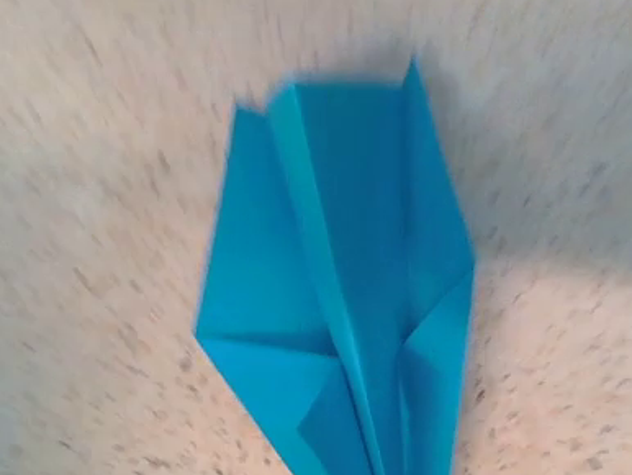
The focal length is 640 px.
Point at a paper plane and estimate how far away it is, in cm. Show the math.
Location: (333, 320)
Edge pixels: (197, 324), (463, 357)
Span in the image = √((463 − 197)² + (357 − 324)²) = 268 px
True span ≈ 9.1 cm
Distance = focal length × true span / span in the image = 640 × 9.1 / 268 = 21.7 cm
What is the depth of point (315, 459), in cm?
20.6
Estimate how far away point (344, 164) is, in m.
0.216
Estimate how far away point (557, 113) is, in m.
0.240
